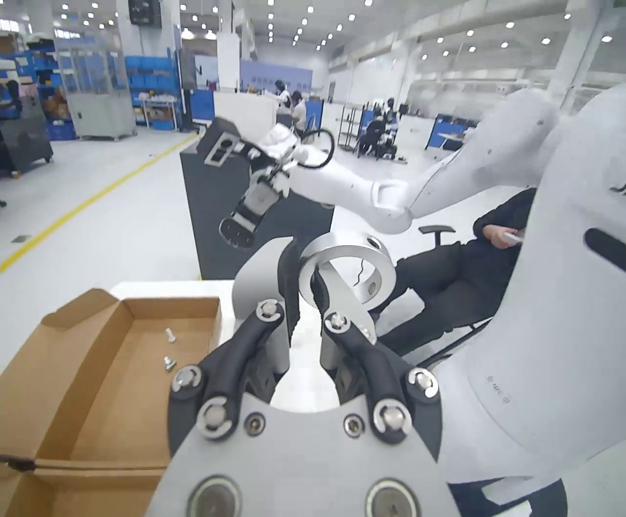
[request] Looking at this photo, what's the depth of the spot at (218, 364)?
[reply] 0.071 meters
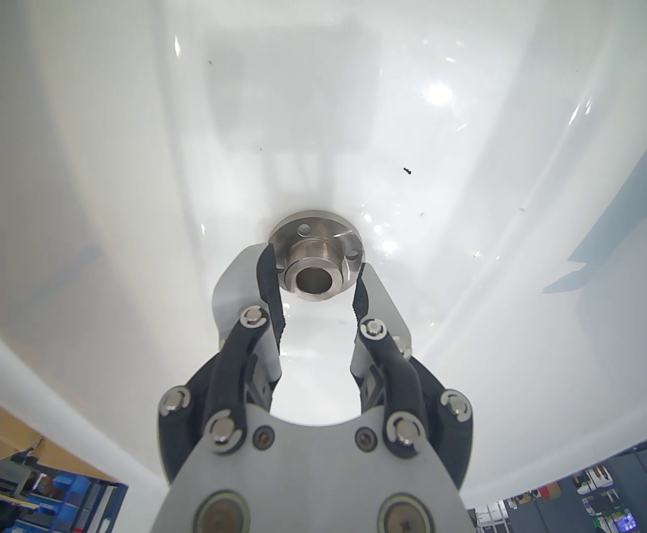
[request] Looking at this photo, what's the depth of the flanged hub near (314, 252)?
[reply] 0.122 meters
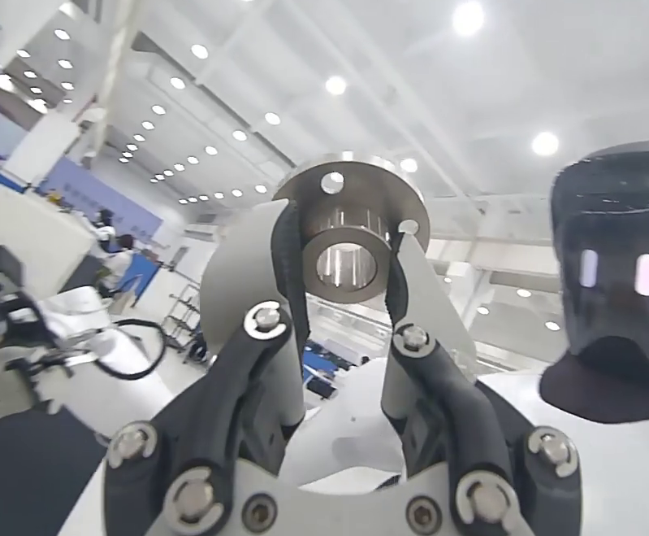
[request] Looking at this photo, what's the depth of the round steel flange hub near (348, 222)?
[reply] 0.127 meters
